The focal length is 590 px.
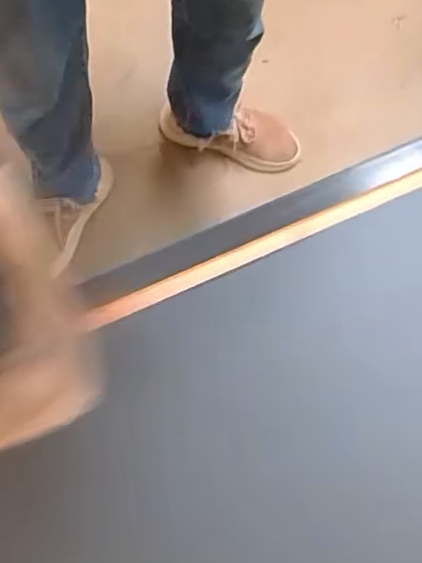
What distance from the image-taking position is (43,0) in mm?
561

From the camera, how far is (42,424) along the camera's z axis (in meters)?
0.312

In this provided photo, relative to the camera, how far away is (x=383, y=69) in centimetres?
114.8

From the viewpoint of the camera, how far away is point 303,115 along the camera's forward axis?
1.156m

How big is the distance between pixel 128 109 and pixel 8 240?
2.999 ft

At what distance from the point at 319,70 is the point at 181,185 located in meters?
0.382

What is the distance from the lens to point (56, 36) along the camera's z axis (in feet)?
1.999

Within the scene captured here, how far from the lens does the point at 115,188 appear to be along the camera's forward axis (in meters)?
1.198

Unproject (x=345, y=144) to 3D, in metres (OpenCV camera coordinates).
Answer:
(0.264, -0.273, 1.120)

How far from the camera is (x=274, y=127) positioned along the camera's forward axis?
107.0 centimetres

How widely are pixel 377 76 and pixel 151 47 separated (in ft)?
1.522

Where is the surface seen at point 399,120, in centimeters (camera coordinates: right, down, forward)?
(36.8, -31.8, 110.4)

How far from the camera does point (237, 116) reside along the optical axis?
1.017 m

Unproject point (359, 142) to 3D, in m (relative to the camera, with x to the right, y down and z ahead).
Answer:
(0.290, -0.275, 1.115)

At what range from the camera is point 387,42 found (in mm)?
1159
